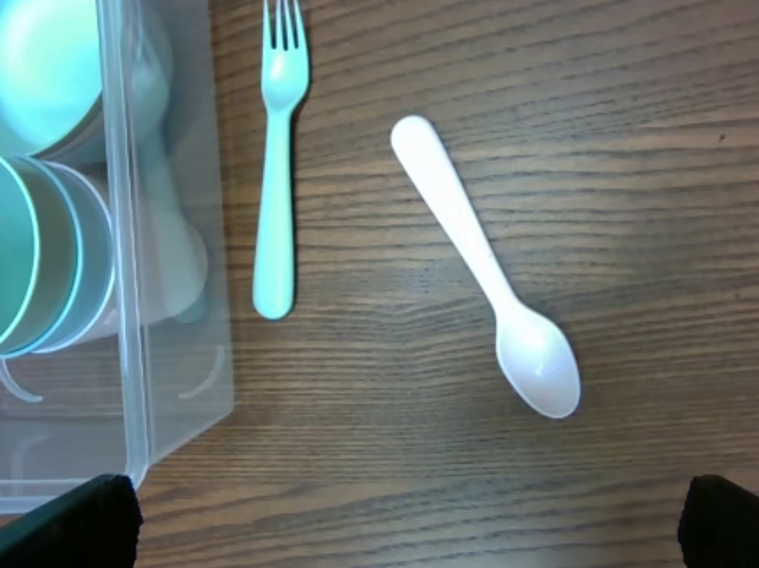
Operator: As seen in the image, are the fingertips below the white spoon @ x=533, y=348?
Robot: Yes
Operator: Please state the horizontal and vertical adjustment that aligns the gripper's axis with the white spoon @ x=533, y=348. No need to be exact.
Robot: Right by 61 mm; down by 60 mm
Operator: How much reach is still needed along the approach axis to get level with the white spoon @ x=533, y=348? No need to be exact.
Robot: 161 mm
